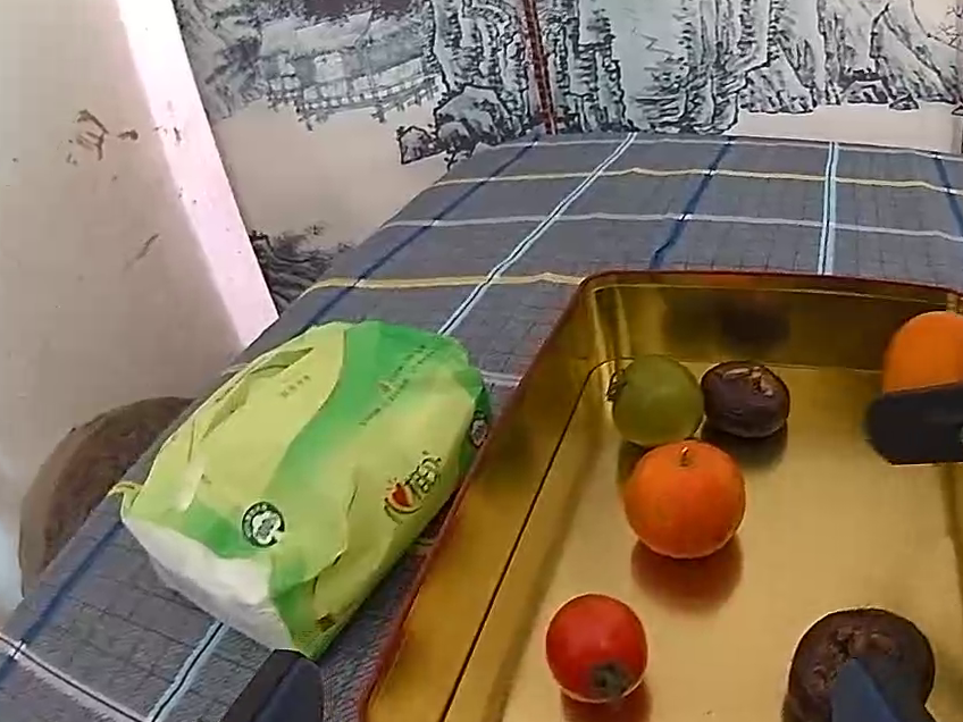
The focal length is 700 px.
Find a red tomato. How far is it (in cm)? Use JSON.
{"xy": [592, 639], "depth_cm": 18.6}
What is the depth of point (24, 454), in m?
0.683
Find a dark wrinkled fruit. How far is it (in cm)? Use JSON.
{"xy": [743, 394], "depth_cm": 27.6}
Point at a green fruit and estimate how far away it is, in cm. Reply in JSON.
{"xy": [654, 394], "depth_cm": 26.9}
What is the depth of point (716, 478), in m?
0.225
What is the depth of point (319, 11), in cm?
68.8
